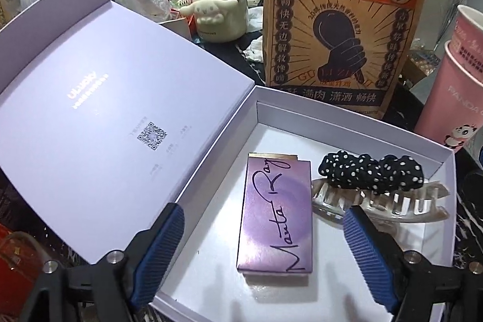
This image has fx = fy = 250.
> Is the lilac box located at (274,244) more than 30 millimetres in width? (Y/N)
Y
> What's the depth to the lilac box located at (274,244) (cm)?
15.3
